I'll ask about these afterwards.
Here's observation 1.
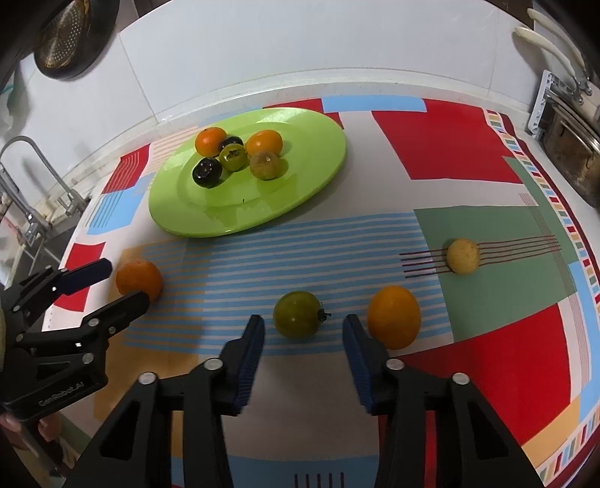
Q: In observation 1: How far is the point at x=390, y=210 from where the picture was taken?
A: approx. 17 cm
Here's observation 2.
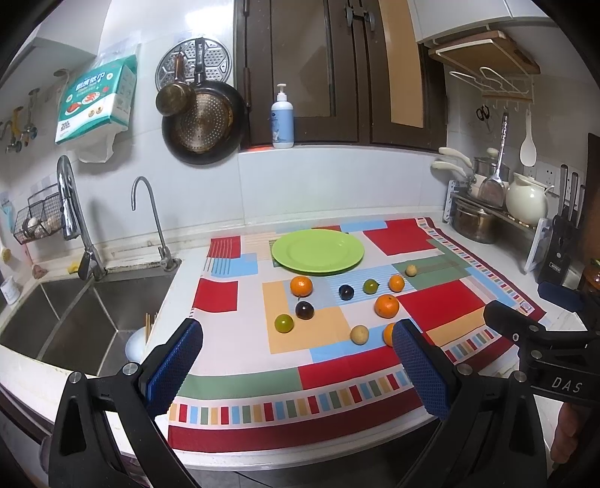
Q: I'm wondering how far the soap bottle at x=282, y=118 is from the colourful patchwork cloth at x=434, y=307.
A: approx. 56 cm
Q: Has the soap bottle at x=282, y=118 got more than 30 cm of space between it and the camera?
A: yep
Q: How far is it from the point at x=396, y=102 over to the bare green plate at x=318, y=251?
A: approx. 58 cm
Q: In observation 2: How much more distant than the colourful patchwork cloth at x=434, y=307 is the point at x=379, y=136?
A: approx. 29 cm
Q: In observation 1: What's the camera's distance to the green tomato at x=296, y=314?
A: approx. 12 cm
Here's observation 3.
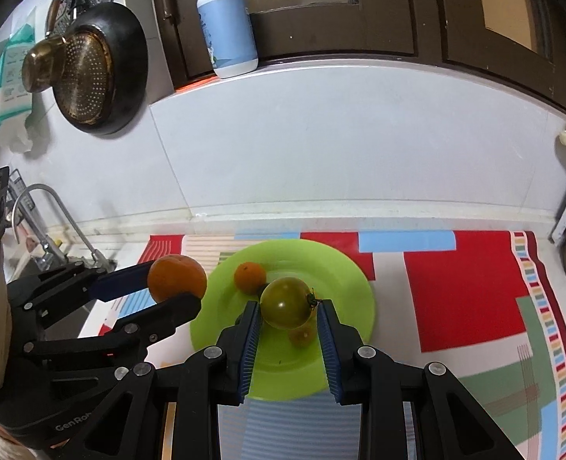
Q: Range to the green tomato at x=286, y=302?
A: approx. 11 cm
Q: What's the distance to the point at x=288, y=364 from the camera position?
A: approx. 22 cm
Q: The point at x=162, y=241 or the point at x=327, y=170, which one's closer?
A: the point at x=327, y=170
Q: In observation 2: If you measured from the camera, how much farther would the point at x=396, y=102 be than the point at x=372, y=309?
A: approx. 23 cm
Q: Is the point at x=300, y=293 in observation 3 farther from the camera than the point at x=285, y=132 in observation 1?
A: nope
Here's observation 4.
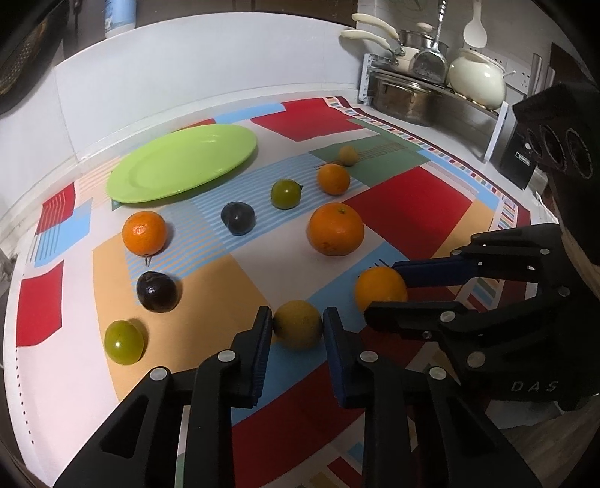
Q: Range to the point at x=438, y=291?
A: approx. 15 cm
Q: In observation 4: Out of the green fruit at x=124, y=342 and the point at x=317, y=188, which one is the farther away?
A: the point at x=317, y=188
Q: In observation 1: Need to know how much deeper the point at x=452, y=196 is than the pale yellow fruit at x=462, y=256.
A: approx. 5 cm
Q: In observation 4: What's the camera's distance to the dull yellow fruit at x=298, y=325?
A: approx. 11 cm
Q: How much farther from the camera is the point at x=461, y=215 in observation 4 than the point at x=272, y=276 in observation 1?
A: 7 cm
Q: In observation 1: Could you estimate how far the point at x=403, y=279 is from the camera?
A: approx. 14 cm
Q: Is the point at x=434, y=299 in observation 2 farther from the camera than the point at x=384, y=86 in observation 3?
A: yep
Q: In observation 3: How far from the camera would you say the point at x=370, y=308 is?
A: approx. 24 cm
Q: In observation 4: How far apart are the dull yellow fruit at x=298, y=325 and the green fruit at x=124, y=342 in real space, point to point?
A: approx. 11 cm
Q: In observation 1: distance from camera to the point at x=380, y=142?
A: approx. 23 cm
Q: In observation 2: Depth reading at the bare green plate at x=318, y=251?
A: approx. 56 cm
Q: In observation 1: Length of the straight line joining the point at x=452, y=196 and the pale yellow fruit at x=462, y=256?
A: approx. 8 cm
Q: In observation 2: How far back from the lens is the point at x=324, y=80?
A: approx. 55 cm
